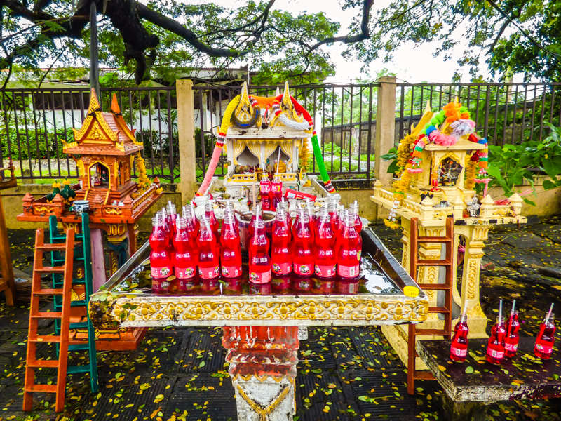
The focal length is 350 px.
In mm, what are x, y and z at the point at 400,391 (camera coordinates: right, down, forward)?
(1097, 1648, 3191)

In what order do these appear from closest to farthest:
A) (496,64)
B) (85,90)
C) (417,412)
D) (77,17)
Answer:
(417,412)
(77,17)
(85,90)
(496,64)

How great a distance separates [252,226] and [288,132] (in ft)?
5.93

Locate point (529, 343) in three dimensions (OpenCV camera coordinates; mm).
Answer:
(2106, 1126, 2963)

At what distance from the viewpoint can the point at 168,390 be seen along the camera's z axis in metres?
3.23

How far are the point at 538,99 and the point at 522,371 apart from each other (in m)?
9.02

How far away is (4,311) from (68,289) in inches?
100.0

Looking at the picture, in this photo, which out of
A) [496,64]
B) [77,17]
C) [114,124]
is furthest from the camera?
[496,64]

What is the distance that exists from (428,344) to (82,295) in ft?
11.8

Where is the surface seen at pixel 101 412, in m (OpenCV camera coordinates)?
(-1.51, 1.71, 2.96)

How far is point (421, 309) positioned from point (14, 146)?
1156cm

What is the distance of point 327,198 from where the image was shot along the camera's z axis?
3.40 metres

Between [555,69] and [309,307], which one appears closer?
[309,307]

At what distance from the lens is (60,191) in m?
4.09

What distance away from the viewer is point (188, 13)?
910cm

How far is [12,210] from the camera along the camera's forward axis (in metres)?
7.94

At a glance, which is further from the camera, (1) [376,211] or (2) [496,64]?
(2) [496,64]

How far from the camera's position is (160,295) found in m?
2.05

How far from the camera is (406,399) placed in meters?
3.08

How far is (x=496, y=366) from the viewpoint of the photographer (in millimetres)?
2637

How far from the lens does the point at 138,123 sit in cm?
1088

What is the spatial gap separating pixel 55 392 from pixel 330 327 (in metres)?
2.92

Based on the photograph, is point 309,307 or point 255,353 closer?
point 309,307
